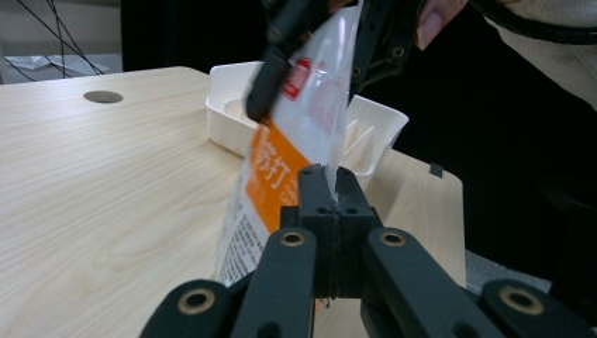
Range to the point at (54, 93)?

~16.5 inches.

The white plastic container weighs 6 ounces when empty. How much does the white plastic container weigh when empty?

6 ounces

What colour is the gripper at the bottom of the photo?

black

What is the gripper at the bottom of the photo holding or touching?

a plastic packet

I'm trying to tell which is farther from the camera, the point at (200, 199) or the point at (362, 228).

The point at (200, 199).

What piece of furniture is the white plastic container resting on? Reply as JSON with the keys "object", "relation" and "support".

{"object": "white plastic container", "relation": "on", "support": "table"}

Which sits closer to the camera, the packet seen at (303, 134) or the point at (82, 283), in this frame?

The packet seen at (303, 134).

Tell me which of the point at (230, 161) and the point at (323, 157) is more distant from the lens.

The point at (230, 161).

